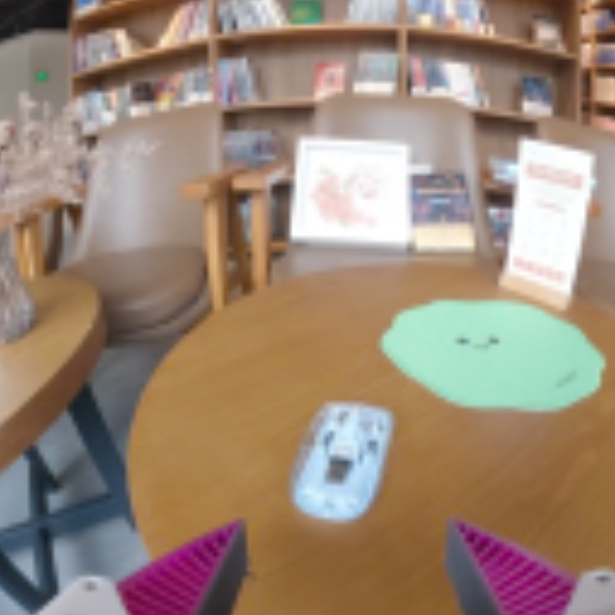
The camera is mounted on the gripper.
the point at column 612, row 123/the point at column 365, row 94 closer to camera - the point at column 365, row 94
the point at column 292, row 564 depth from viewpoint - 22.0 cm
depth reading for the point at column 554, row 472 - 26.4 cm
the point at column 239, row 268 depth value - 132.9 cm
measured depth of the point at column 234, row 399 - 36.9 cm
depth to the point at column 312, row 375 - 39.7 cm
